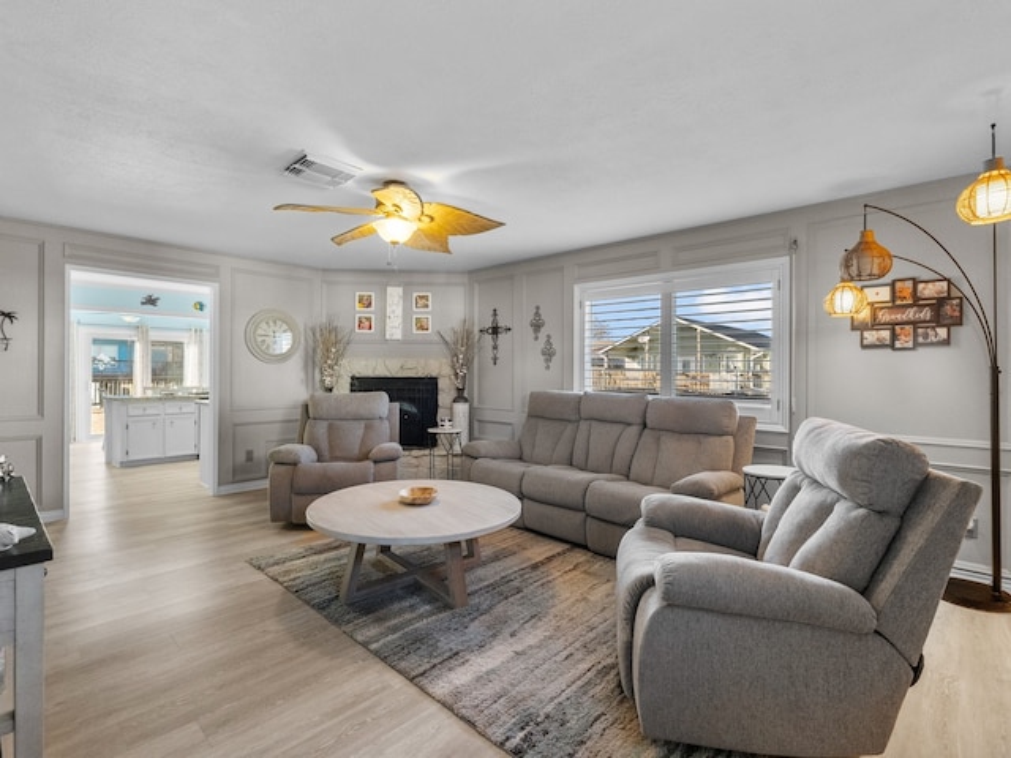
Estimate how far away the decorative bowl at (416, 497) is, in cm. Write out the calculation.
Opposite edges: (399, 495), (437, 495)
True size ≈ 22.6 cm
Apparent size = 437 - 399 = 38 px
Focal length ≈ 500 px
Distance = focal length × true size / apparent size = 500 × 22.6 / 38 = 297.4 cm
